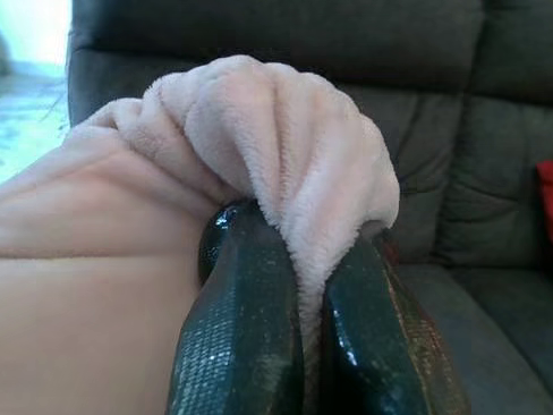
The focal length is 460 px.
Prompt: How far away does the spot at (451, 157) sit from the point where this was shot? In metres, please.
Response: Approx. 0.829 m

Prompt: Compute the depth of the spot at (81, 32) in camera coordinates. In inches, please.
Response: Approx. 25.7 in

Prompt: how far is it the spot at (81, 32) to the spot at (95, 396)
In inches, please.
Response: Approx. 27.3 in

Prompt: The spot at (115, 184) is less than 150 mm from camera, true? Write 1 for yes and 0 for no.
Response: 1

